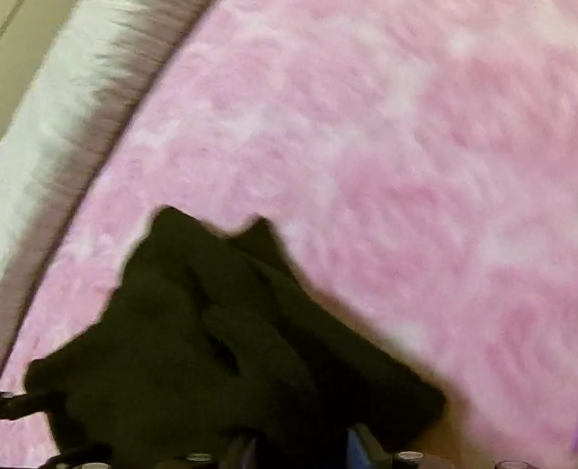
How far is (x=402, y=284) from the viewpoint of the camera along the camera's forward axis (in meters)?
0.261

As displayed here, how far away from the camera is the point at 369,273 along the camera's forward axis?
0.279 m

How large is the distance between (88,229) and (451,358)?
1.630 ft

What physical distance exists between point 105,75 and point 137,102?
0.061 m

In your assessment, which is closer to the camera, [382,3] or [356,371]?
[356,371]

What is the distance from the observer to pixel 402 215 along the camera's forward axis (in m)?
0.278

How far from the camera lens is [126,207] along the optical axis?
0.521 meters

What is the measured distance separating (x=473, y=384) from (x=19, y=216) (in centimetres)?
61.5

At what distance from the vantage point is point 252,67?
0.451 meters

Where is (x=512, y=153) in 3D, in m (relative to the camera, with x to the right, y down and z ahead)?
(0.125, -0.050, 0.243)

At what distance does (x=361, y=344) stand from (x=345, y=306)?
0.056 meters

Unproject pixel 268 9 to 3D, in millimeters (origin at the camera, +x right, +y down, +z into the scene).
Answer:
(-23, -251, 477)

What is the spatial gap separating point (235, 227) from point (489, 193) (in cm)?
20.2

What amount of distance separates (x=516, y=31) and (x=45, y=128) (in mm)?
572

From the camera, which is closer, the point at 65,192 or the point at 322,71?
the point at 322,71

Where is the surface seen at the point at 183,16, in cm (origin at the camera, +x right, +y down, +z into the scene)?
(-13.5, -29.0, 55.9)

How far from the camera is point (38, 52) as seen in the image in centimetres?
163.3

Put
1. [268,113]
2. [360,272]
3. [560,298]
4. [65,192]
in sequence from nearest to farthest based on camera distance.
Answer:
[560,298], [360,272], [268,113], [65,192]

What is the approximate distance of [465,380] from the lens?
21.4 centimetres

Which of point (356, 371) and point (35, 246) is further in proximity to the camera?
point (35, 246)

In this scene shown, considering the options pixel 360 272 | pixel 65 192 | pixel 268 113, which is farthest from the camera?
pixel 65 192

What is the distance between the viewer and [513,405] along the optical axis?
0.192 metres

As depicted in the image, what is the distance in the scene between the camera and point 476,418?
0.201 meters
